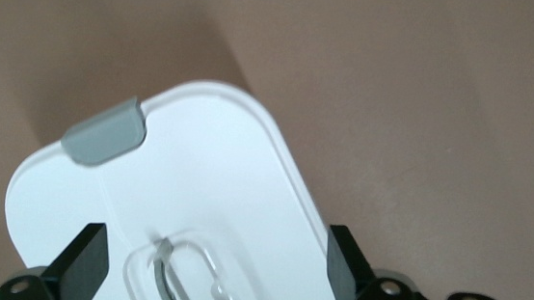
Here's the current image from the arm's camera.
**Question:** distance camera the lid at x=200, y=158
A rough figure will do.
**Answer:** About 11 inches

**Question:** gripper axis vs the handle at x=167, y=286: inside 2 inches? Write 1 for yes and 0 for no.
**Answer:** 0

**Question:** Is the gripper going to be short of the handle at x=167, y=286 even after moving 2 inches in the direction it points? Write 1 for yes and 0 for no.
**Answer:** 1

**Question:** Left or right of the claw is the lid at x=200, y=158?
**Answer:** Left

